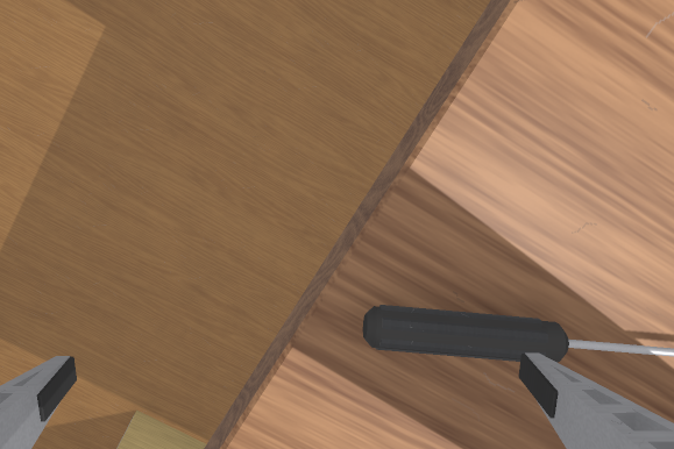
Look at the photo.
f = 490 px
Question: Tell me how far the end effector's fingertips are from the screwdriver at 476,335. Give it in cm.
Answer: 9.0 cm.

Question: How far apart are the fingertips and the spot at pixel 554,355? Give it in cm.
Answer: 11.5 cm.

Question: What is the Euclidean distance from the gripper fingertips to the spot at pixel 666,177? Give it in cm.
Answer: 15.9 cm.

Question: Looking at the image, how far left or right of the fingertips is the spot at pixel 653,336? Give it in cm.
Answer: Right: 14.4 cm.

